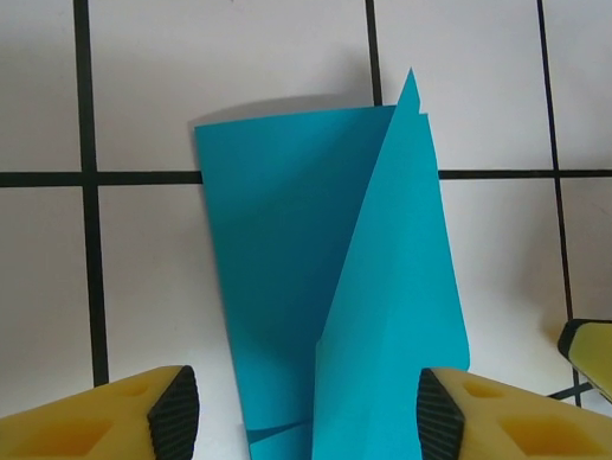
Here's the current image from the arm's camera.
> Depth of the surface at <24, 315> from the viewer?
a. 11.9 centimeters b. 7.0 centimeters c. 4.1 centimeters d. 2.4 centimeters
a
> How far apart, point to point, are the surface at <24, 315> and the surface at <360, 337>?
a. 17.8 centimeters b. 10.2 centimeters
b
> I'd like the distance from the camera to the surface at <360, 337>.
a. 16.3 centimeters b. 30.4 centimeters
a
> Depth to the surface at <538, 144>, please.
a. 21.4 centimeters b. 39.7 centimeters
a
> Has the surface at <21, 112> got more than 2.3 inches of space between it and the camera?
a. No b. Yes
b
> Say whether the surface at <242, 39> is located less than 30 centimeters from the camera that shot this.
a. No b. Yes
b
